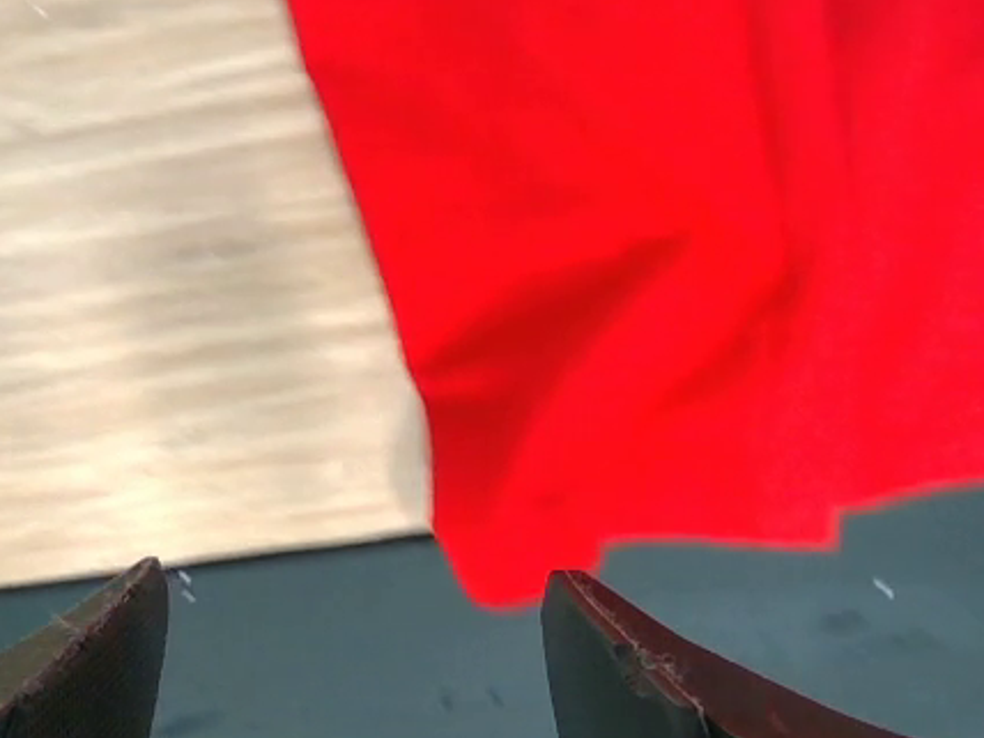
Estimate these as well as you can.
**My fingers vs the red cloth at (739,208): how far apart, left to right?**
9.8 cm right, more or less.

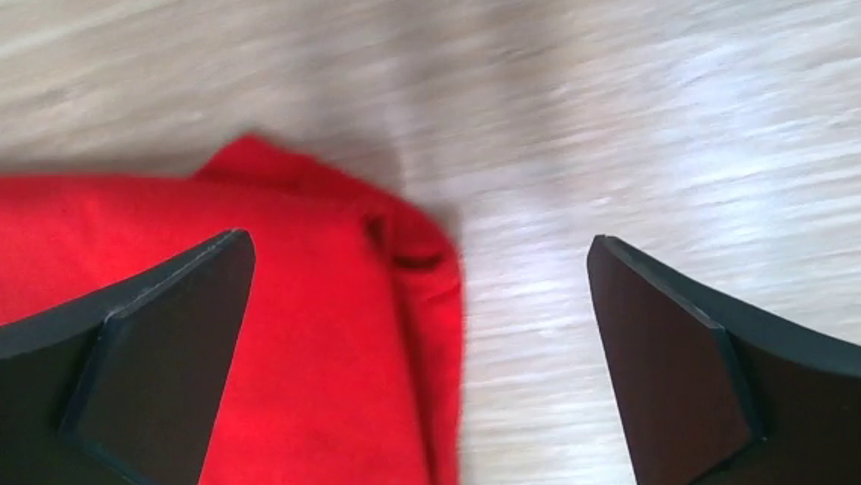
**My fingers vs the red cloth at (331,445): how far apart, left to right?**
3.7 cm left, more or less.

